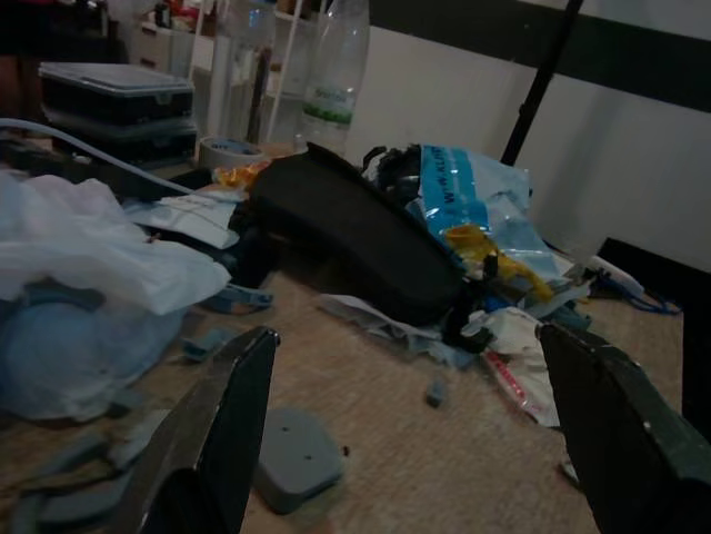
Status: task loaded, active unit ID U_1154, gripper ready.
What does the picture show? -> A dim, cluttered work surface with plastic bags, packaging, bottles, stacked cases and grey parts, seen between two dark gripper fingers.
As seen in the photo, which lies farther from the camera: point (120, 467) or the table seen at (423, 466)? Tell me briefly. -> It's the table seen at (423, 466).
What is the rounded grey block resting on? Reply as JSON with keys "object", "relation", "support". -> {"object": "rounded grey block", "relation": "on", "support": "table"}
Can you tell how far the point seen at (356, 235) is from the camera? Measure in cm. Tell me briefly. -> It's roughly 37.8 centimeters from the lens.
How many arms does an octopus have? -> An octopus has eight arms.
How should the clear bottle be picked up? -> Grip its sides gently, keeping it upright.
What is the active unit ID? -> U_1154
